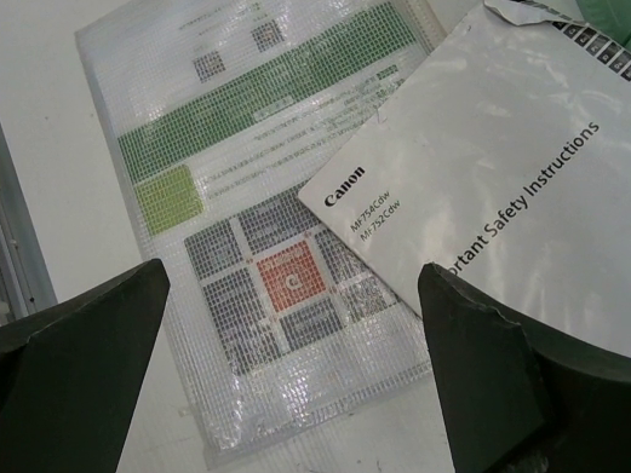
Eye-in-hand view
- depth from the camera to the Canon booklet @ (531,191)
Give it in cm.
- Estimated at 25.9 centimeters.
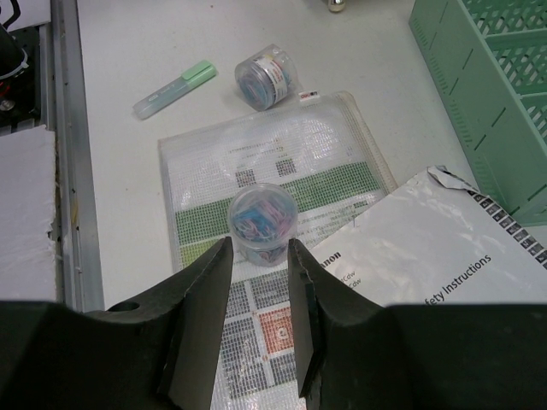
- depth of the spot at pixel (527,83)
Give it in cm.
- Estimated at 38.2 centimeters.
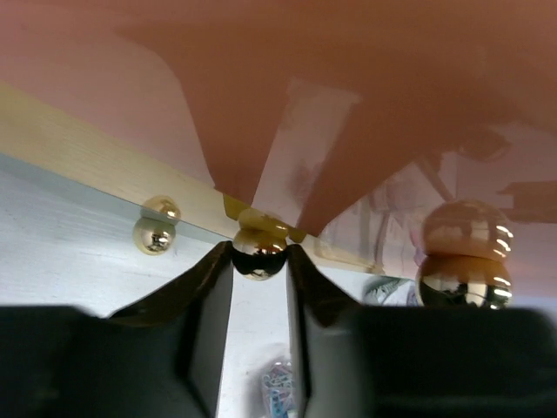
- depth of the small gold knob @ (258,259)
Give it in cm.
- Estimated at 13.9 centimeters.
